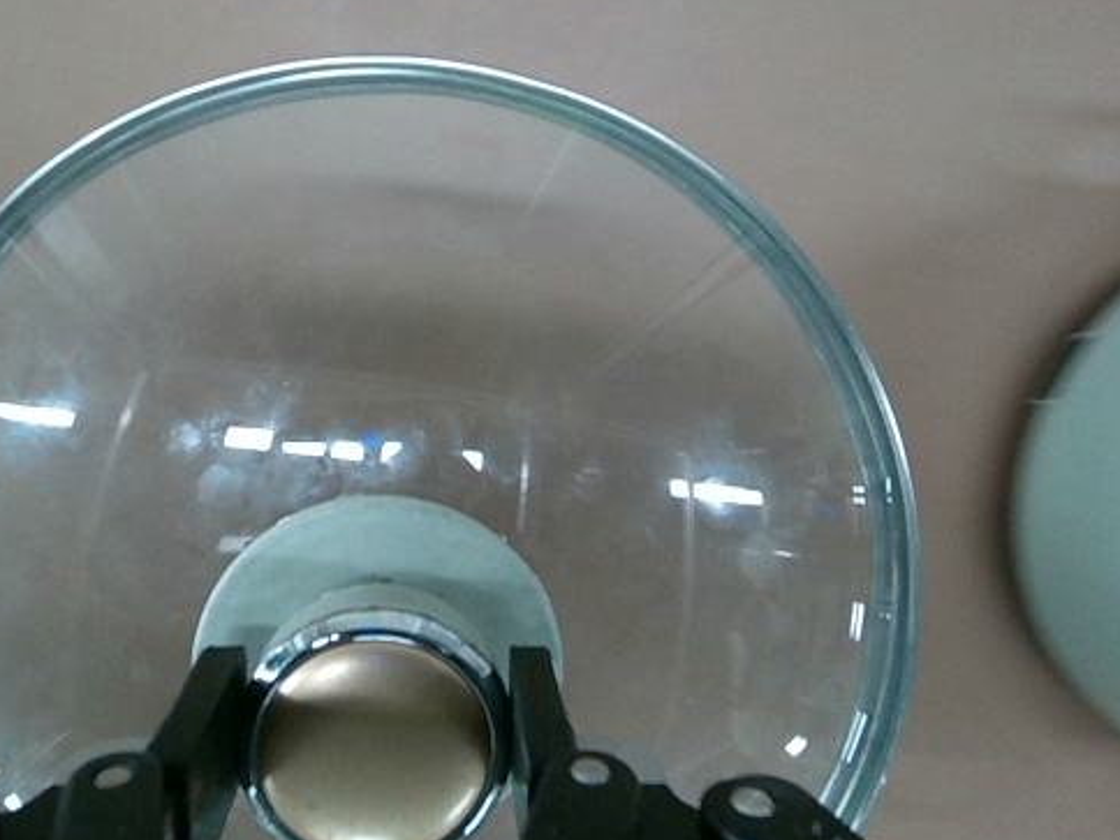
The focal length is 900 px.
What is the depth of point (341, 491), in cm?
33.7
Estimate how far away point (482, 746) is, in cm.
14.0
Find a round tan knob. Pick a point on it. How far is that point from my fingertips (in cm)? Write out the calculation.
Where the fingertips would meet: at (374, 694), depth: about 16.4 cm
Round tan knob: at (373, 732), depth: about 13.9 cm
Forward = object depth - fingertip depth = 13.9 - 16.4 = -2.5 cm
Right of the fingertips: about 0.1 cm
Down from the fingertips: about -0.3 cm
Straight-line distance = sqrt(forward^2 + right^2 + down^2) = sqrt((-2.5)^2 + 0.1^2 + (-0.3)^2) = 2.5 cm
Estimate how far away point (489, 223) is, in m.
0.359
